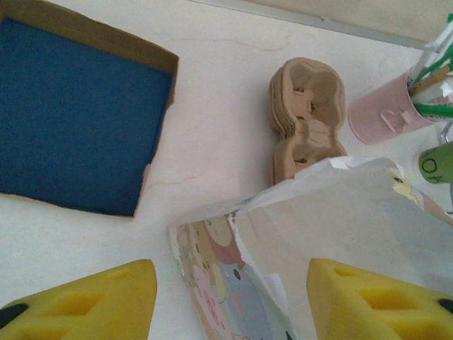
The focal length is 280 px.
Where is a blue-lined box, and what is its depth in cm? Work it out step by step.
Position in the image: (78, 114)
Endpoints: (51, 203), (93, 19)
Span in the image = √((93 - 51)² + (203 - 19)²) = 189 px
Physical span ≈ 21.6 cm
Depth = focal length · physical span / span in the image = 280 · 21.6 / 189 = 32.0 cm
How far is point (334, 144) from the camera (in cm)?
38.8
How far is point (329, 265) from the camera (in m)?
0.083
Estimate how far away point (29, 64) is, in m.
0.329
